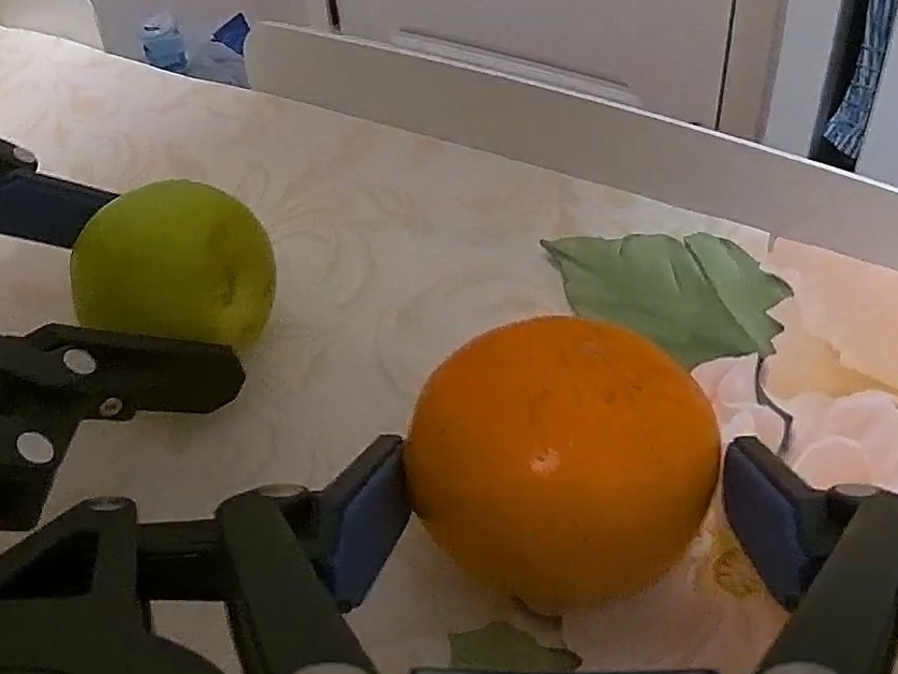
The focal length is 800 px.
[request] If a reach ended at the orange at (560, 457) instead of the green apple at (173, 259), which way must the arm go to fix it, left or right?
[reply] left
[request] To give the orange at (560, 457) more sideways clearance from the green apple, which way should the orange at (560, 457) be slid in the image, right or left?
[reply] right
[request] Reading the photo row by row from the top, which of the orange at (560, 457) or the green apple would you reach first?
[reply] the green apple
